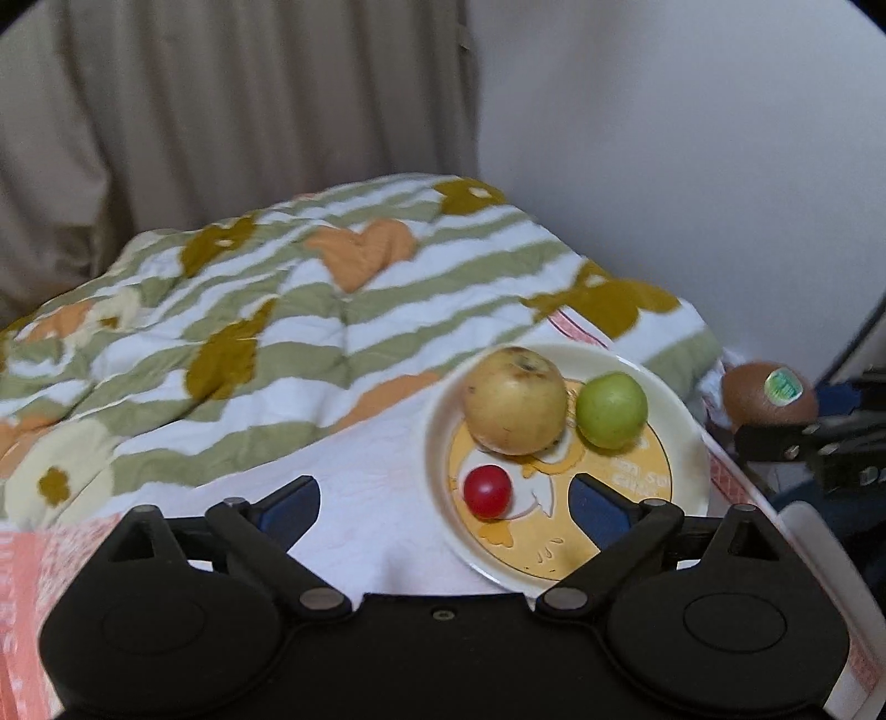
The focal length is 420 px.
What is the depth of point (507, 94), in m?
0.921
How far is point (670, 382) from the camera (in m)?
0.494
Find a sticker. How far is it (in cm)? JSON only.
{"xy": [782, 386], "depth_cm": 15.2}
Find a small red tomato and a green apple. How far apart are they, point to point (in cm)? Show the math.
Small red tomato: pixel (487, 483), depth ~ 24.3 cm
Green apple: pixel (610, 406), depth ~ 25.5 cm
Difference in the image plane ~ 9.4 cm
Depth difference = 25.5 - 24.3 = 1.2 cm
Distance = sqrt(difference in the image plane**2 + depth difference**2) = sqrt(9.4**2 + 1.2**2) = 9.5 cm
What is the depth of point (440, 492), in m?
0.249
